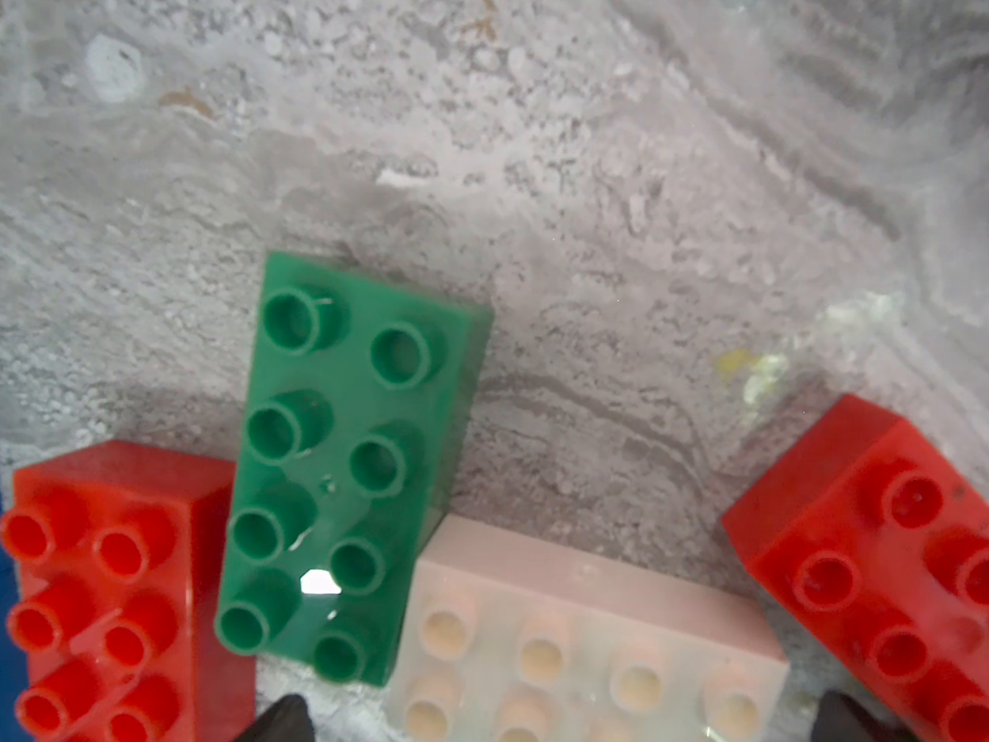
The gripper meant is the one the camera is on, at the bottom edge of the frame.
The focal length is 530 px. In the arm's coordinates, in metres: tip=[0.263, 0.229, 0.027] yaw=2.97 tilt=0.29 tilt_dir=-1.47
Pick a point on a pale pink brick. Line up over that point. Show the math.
Pale pink brick: pixel (587, 663)
Spot straight below the gripper: (561, 727)
Offset right in the picture: about 0.005 m
Offset up in the picture: about 0.014 m
Picture right, in the arm's axes = (cos(yaw), sin(yaw)) = (cos(2.97), sin(2.97)) = (-0.985, 0.171)
Picture up, in the arm's axes = (-sin(yaw), cos(yaw)) = (-0.171, -0.985)
Move = offset right * picture right + offset up * picture up = 0.005 * (-0.985, 0.171) + 0.014 * (-0.171, -0.985) = (-0.007, -0.013) m
New position = tip + move = (0.263, 0.229) + (-0.007, -0.013) = (0.256, 0.216) m
Length of the move = sqrt((-0.007)^2 + (-0.013)^2) = 0.015 m
Lined up already (within 0.02 m)? 0.015 < 0.02, so yes
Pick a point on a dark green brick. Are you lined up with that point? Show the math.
Dark green brick: pixel (357, 466)
Spot straight below the gripper: (561, 727)
Offset right in the picture: about -0.030 m
Offset up in the picture: about 0.046 m
Picture right, in the arm's axes = (cos(yaw), sin(yaw)) = (cos(2.97), sin(2.97)) = (-0.985, 0.171)
Picture up, in the arm's axes = (-sin(yaw), cos(yaw)) = (-0.171, -0.985)
Move = offset right * picture right + offset up * picture up = -0.030 * (-0.985, 0.171) + 0.046 * (-0.171, -0.985) = (0.022, -0.050) m
New position = tip + move = (0.263, 0.229) + (0.022, -0.050) = (0.285, 0.179) m
Length of the move = sqrt(0.022^2 + (-0.050)^2) = 0.055 m
Lined up (within 0.02 m)? 0.055 >= 0.02, so no
